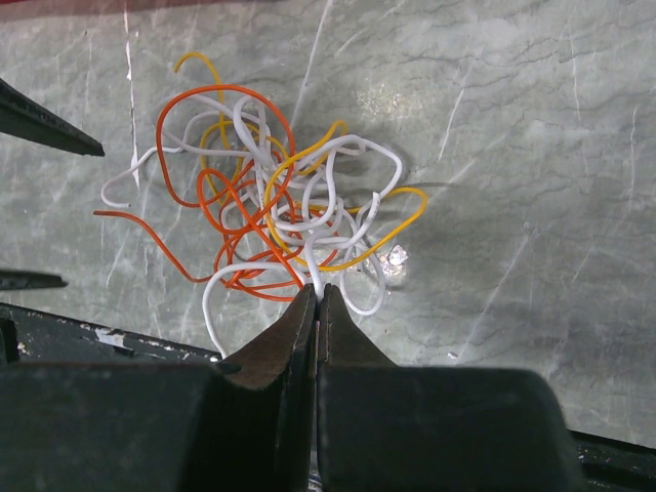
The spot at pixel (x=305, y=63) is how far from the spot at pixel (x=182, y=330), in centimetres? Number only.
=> 18.1
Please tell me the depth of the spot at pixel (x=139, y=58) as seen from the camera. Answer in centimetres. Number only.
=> 24.1
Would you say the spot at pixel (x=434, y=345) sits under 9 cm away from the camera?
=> No.
